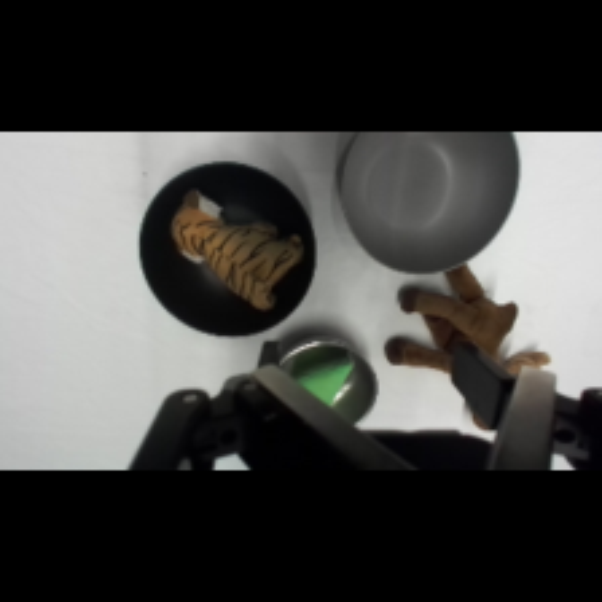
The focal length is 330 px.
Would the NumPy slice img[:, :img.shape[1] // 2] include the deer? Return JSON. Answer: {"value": "no"}
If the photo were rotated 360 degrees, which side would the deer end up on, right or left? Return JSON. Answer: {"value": "right"}
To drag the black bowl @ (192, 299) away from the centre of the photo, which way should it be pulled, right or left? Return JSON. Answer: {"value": "left"}
